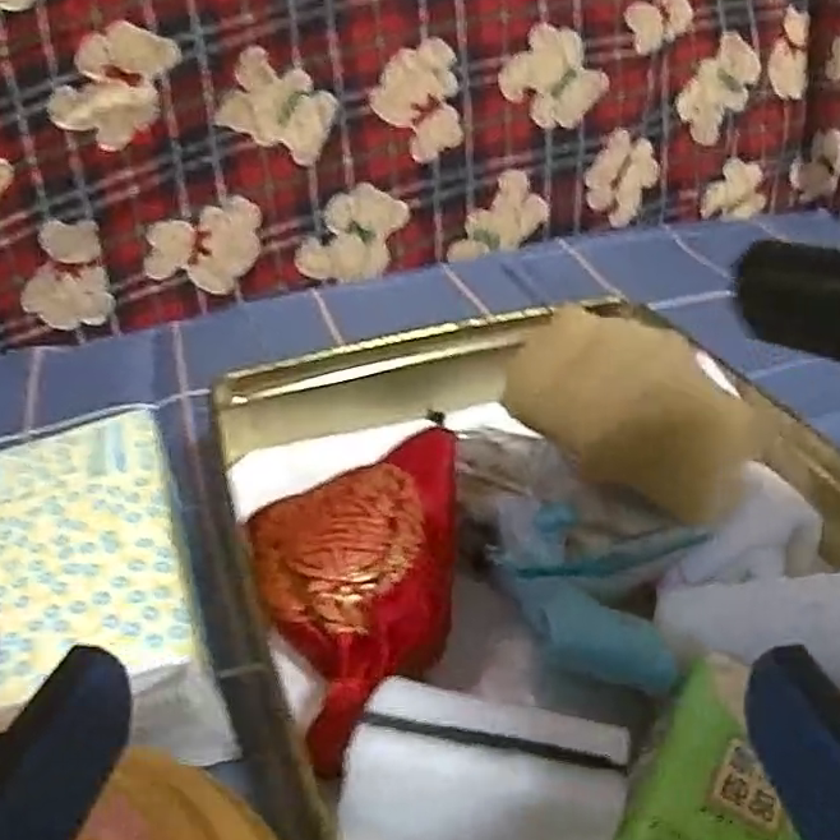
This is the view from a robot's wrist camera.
Between the yellowish sponge located at <623, 395> and the image centre, which has the smaller pixel x-coordinate, the object or the centre? Answer: the centre
Turn the image a quarter turn anticlockwise: which of the yellowish sponge located at <623, 395> or the patterned tissue pack located at <49, 550> is then nearer the right-hand edge? Answer: the patterned tissue pack
Which way do you tap the yellowish sponge located at <623, 395>, left or right in this view, to close the gap between it and the patterned tissue pack located at <49, 550>? Answer: left
If a loop walks image rows from top to bottom, which of the yellowish sponge located at <623, 395> or the patterned tissue pack located at <49, 550> does it hit last? Answer: the patterned tissue pack
